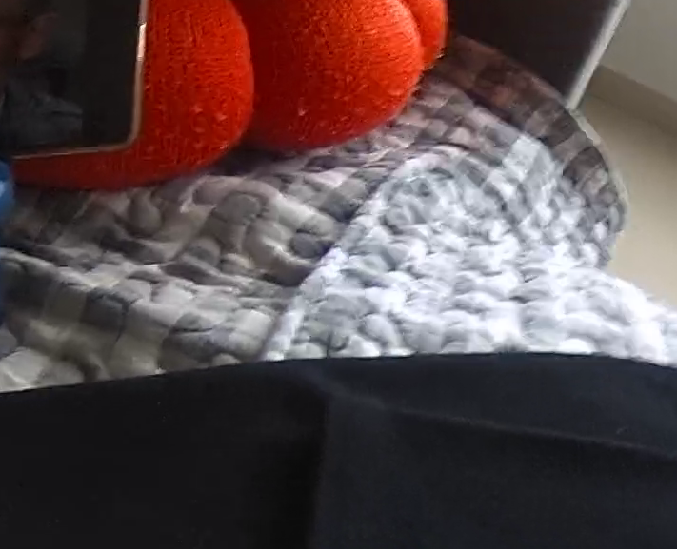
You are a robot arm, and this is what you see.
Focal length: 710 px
Give me the depth of the spot at [43, 289]. Answer in inches.

9.6

What's the camera's distance to the spot at [614, 474], in inches?

7.6

At what distance from the camera does the spot at [553, 490] appear, in inches?

7.3

What's the distance to the spot at [203, 466] from the camera position, in inches?

7.3

Guess how far the spot at [393, 5] is from the lens. Answer in inches.

13.9

Distance to the spot at [281, 216] exceeds distance to the spot at [47, 80] by how much, in inches?

3.2

